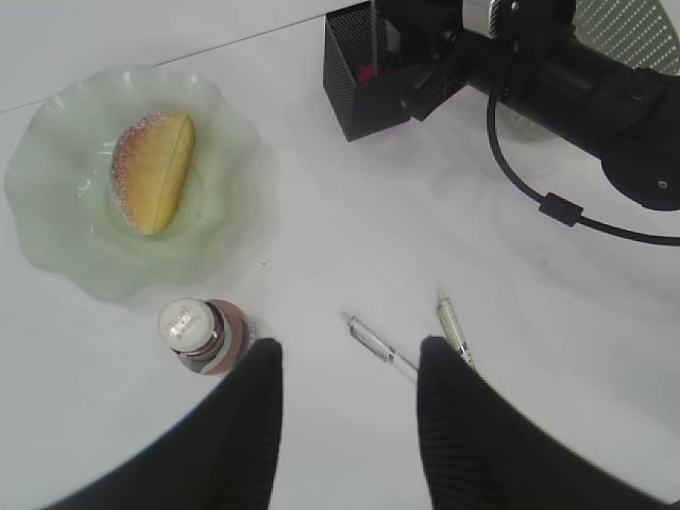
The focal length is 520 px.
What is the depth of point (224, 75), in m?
0.551
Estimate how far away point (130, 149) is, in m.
0.453
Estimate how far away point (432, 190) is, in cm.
52.7
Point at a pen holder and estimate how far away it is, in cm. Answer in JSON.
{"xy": [364, 101], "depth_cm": 46.3}
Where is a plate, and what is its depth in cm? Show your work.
Location: (74, 233)
Edge pixels: (93, 294), (164, 68)
Apparent size = √((164 − 93)² + (294 − 68)²) = 237 px
Actual size ≈ 21.5 cm
Distance from the camera = focal length × actual size ÷ apparent size = 520 × 21.5 ÷ 237 = 47.2 cm
